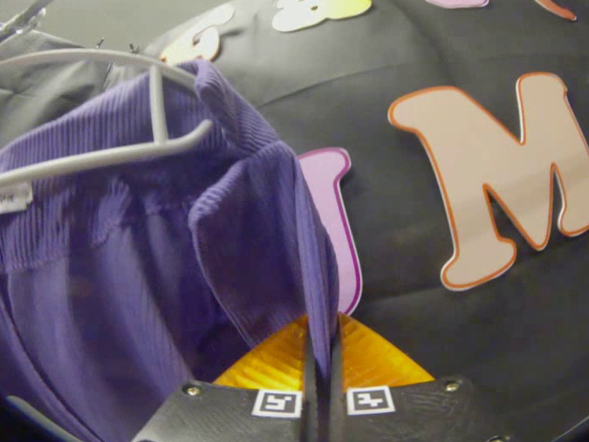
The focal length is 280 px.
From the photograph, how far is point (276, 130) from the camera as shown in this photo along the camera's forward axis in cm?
42.2

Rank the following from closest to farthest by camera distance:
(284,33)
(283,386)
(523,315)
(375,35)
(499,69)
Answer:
(283,386) < (523,315) < (499,69) < (375,35) < (284,33)

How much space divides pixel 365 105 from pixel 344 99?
1.43 inches

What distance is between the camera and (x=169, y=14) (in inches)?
23.34

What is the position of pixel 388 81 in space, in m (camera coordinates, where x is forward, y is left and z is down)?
(0.356, -0.142, -0.244)

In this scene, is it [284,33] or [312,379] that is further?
[284,33]

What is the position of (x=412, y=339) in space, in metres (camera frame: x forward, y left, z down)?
(0.317, -0.155, 0.188)

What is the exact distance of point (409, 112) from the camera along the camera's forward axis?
314 millimetres

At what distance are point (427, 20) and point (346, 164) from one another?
40.2 cm

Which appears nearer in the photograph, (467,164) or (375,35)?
(467,164)

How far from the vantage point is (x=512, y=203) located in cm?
27.4

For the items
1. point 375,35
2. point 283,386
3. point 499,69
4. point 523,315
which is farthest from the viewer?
point 375,35

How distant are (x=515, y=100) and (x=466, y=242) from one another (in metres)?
0.264

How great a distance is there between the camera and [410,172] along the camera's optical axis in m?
0.334

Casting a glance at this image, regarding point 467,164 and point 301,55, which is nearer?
point 467,164

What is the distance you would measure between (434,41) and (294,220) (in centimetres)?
47.1

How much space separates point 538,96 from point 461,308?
385mm

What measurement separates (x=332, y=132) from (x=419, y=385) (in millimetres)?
380

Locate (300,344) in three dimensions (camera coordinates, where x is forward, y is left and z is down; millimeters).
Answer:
(111, -1, 63)

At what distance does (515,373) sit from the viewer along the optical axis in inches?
9.49

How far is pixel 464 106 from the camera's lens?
289 mm

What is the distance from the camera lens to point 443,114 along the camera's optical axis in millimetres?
299

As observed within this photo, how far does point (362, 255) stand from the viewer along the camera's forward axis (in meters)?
0.354
